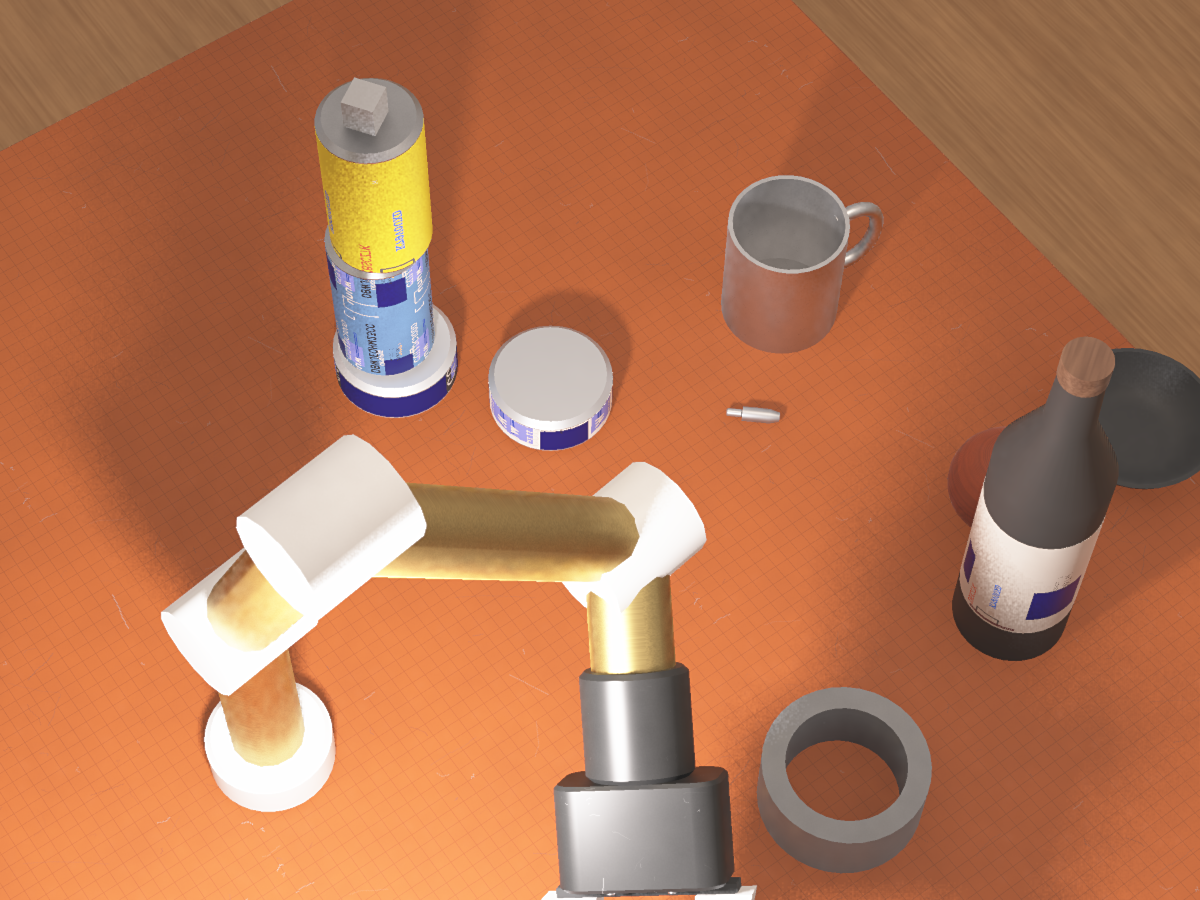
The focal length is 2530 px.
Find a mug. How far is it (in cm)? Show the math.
Position in the image: (789, 240)
Edge pixels: (756, 348), (820, 183)
Apparent span = √((820 - 756)² + (348 - 183)²) = 177 px
Actual span ≈ 12.4 cm
Distance from the camera = focal length · actual span / apparent span = 2530 · 12.4 / 177 = 177.2 cm
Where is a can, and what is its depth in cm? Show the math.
Position in the image: (376, 182)
Edge pixels: (322, 180), (427, 171)
Apparent span = √((427 - 322)² + (180 - 171)²) = 105 px
Actual span ≈ 6.4 cm
Distance from the camera = focal length · actual span / apparent span = 2530 · 6.4 / 105 = 154.2 cm
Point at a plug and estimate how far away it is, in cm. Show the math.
Position in the image: (755, 414)
Edge pixels: (726, 411), (779, 417)
Apparent span = √((779 - 726)² + (417 - 411)²) = 53 px
Actual span ≈ 3.6 cm
Distance from the camera = focal length · actual span / apparent span = 2530 · 3.6 / 53 = 171.8 cm
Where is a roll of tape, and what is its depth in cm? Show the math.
Position in the image: (866, 730)
Edge pixels: (817, 868), (867, 691)
Apparent span = √((867 - 817)² + (868 - 691)²) = 184 px
Actual span ≈ 11.5 cm
Distance from the camera = focal length · actual span / apparent span = 2530 · 11.5 / 184 = 158.1 cm
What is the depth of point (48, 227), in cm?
183.1
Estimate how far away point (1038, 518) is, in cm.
150.0
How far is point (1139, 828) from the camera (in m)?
1.595
